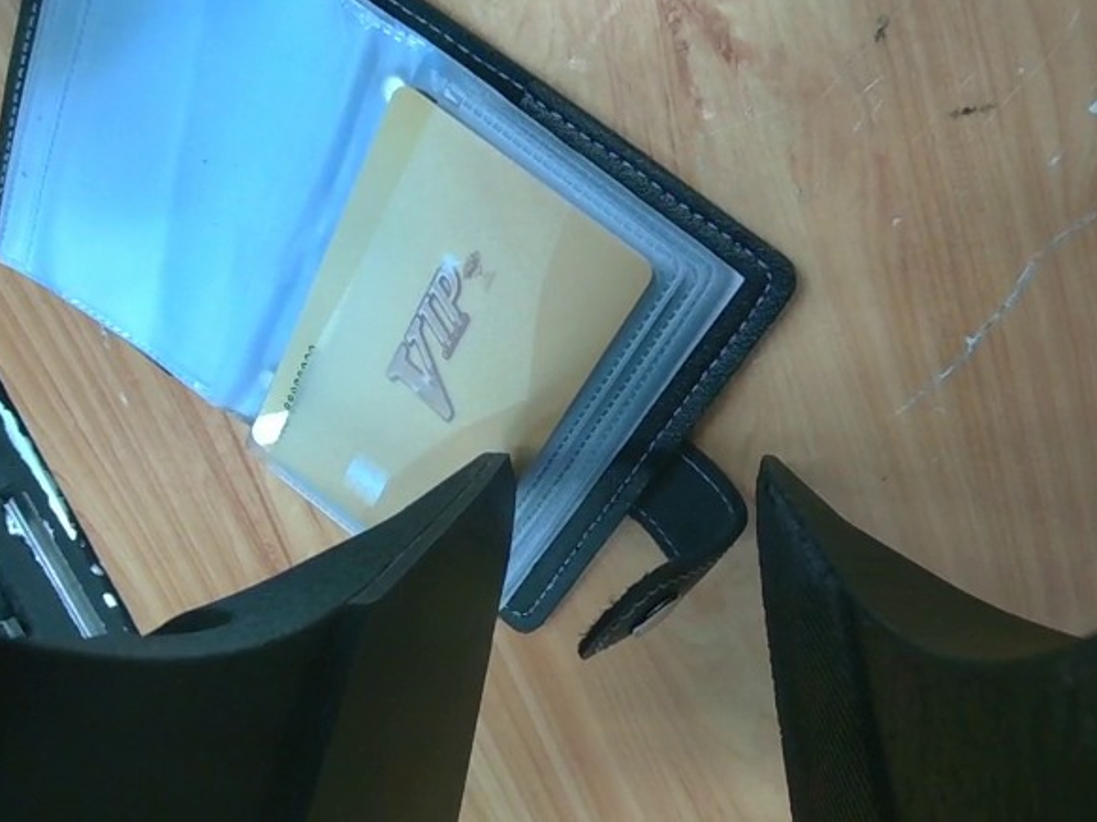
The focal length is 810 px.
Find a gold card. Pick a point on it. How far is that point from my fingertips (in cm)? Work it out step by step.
Where the fingertips would meet: pixel (626, 472), depth ≈ 14.9 cm
Gold card: pixel (480, 286), depth ≈ 14.2 cm
Ahead = object depth - fingertip depth = 14.2 - 14.9 = -0.7 cm
Right of the fingertips ≈ -2.5 cm
Down from the fingertips ≈ -3.3 cm
Straight-line distance = √(ahead² + right² + down²) = √((-0.7)² + (-2.5)² + (-3.3)²) = 4.2 cm
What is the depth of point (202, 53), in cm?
14.9
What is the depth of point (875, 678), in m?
0.061
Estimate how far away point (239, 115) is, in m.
0.151
